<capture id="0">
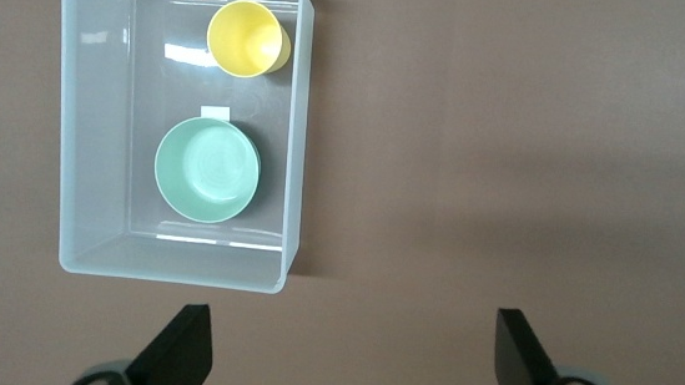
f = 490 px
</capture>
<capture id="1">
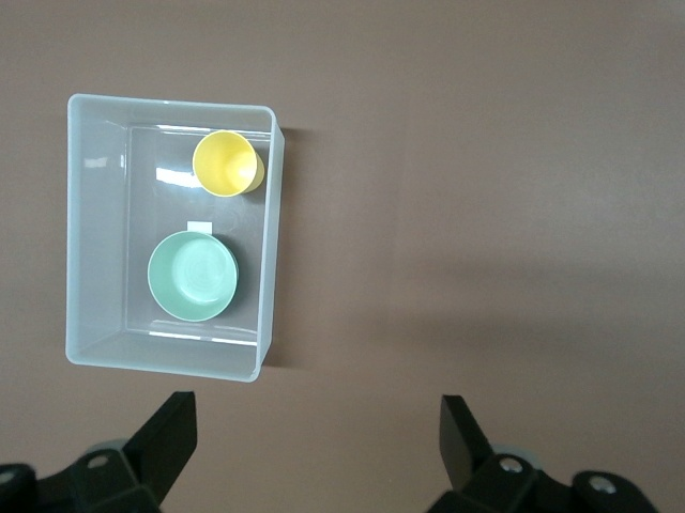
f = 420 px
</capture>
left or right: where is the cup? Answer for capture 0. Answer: left
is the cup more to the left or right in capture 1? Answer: left
